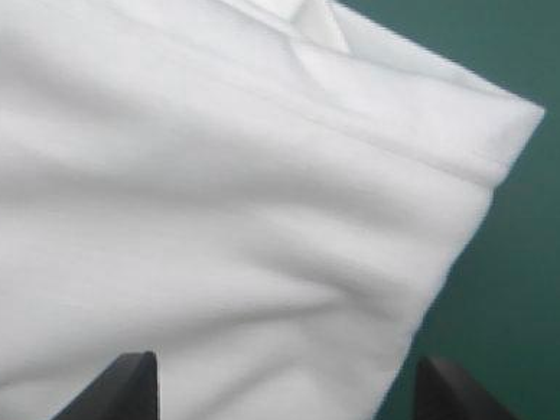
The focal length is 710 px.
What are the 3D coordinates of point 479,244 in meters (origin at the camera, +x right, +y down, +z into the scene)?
(0.059, 0.010, 0.209)

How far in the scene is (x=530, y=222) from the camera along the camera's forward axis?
20.7 centimetres

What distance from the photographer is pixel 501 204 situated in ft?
0.680

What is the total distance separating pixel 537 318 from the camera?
0.210m

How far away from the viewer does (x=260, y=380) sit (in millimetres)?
216

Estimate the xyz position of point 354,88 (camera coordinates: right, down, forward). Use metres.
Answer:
(0.021, -0.034, 0.201)

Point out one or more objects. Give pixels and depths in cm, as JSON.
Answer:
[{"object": "T-shirt", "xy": [106, 150], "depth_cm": 21.0}]

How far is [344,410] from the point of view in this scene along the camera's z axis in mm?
217

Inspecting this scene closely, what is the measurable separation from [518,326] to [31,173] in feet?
0.497

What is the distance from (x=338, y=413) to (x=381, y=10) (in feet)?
0.393

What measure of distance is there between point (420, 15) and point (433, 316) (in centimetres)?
8.8

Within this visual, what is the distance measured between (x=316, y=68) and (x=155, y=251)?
0.233 ft

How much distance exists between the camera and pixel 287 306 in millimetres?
210

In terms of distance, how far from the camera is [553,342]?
21.1 cm

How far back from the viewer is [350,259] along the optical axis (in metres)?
0.205
